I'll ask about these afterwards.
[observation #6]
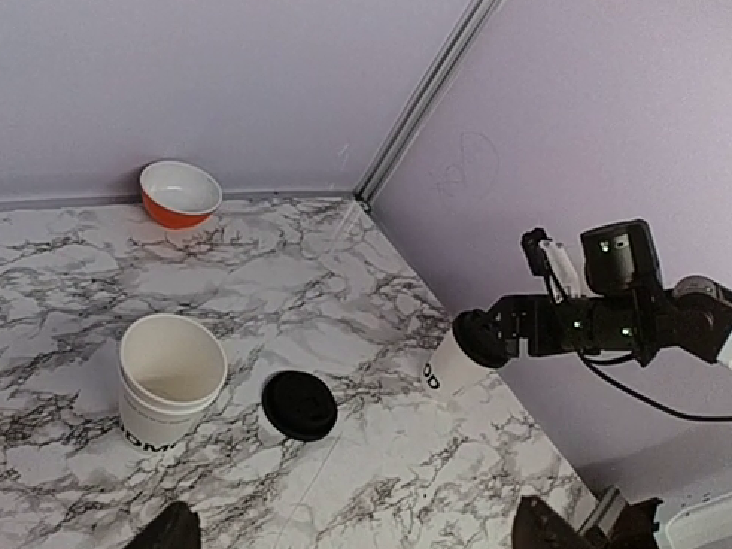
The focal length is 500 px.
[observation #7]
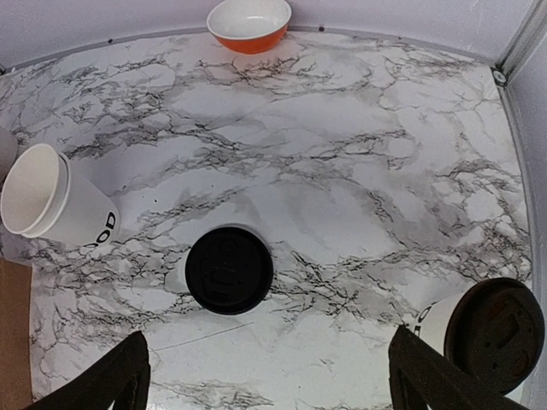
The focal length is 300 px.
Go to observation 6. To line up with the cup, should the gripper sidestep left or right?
left

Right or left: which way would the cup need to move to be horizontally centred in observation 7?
left

